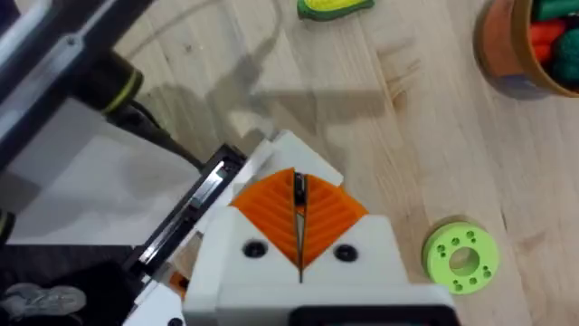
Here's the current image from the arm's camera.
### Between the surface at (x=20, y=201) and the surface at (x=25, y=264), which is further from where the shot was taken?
the surface at (x=25, y=264)

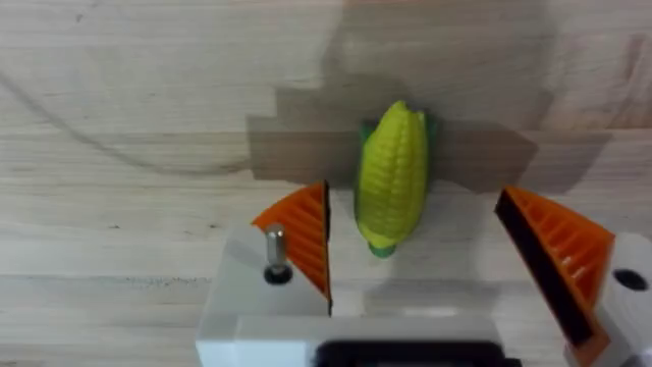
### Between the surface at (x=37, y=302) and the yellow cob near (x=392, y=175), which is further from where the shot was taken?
the surface at (x=37, y=302)

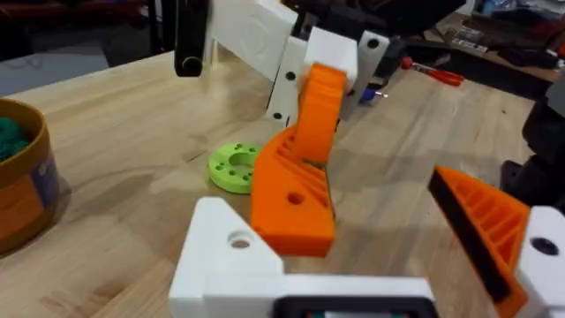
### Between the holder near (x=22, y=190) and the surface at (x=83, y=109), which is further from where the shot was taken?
the surface at (x=83, y=109)

